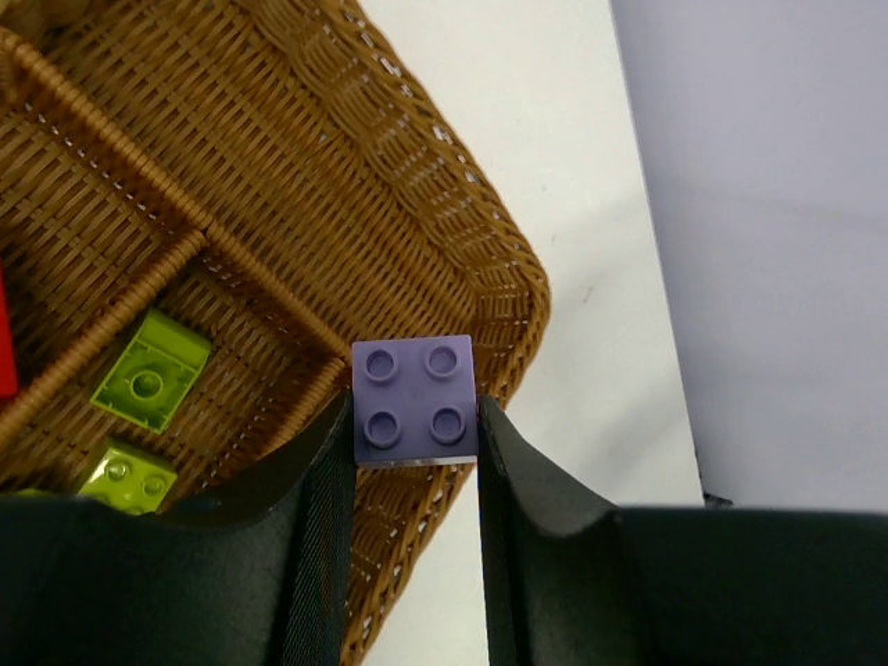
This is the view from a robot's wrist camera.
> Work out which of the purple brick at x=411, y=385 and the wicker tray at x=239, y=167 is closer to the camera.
It looks like the purple brick is nearer.
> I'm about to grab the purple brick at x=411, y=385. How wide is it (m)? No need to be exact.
About 0.03 meters across.
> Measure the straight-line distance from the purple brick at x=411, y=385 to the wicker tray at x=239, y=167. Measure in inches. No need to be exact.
I get 8 inches.
